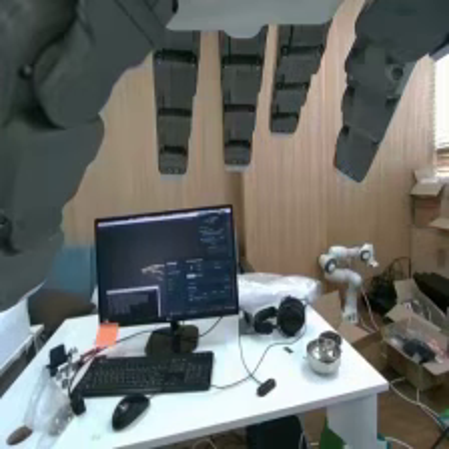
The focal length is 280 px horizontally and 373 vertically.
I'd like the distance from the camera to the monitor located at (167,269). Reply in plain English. The camera sees the monitor located at (167,269) at a depth of 106.0 cm.
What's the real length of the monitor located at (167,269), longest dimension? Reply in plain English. The actual length of the monitor located at (167,269) is close to 53.2 cm.
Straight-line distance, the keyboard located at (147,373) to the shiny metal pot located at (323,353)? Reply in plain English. The direct distance between the keyboard located at (147,373) and the shiny metal pot located at (323,353) works out to 57.8 cm.
